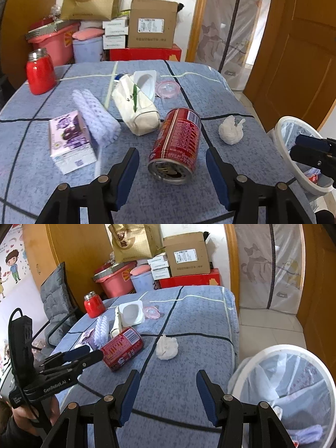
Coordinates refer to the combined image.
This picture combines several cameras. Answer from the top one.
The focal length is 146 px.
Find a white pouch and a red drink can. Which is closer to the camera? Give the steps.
White pouch: at (137, 109), depth ≈ 19.2 cm
Red drink can: at (176, 143), depth ≈ 14.4 cm
Comparison: 14.4 < 19.2
Closer: red drink can
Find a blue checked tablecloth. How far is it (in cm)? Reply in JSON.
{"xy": [220, 208], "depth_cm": 13.2}
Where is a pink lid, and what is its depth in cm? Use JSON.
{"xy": [168, 88], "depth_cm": 27.3}
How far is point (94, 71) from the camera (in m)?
0.346
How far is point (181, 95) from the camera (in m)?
0.305
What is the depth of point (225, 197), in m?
0.067
